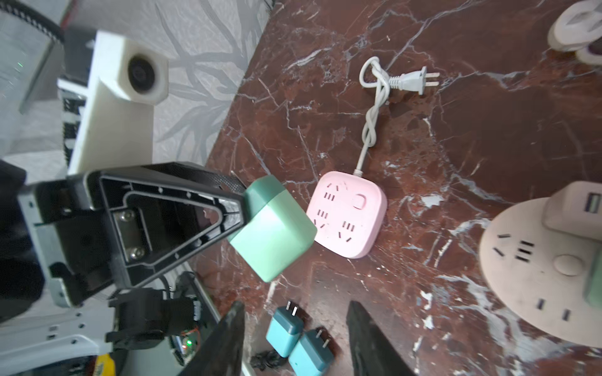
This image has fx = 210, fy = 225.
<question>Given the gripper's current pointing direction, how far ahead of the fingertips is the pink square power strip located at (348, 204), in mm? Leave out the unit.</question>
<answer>179</answer>
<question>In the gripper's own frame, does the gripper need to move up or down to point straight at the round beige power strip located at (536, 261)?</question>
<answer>down</answer>
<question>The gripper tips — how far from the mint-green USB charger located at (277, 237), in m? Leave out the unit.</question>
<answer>0.034</answer>
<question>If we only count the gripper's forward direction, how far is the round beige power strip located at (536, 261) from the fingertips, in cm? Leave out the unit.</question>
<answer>6.4</answer>
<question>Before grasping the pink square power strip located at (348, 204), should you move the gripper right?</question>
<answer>Yes.</answer>
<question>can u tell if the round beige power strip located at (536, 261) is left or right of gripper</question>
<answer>right</answer>
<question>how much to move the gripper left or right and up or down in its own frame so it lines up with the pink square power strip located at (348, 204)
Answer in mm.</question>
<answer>75 right, 55 down</answer>
